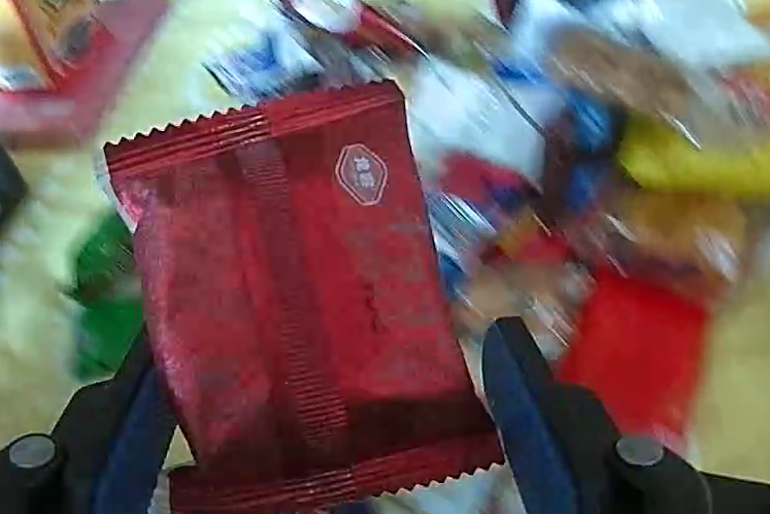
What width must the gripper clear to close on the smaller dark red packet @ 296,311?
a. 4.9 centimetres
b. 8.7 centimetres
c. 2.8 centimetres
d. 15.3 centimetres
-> a
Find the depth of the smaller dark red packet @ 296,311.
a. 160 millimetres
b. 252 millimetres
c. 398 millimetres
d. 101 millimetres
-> d
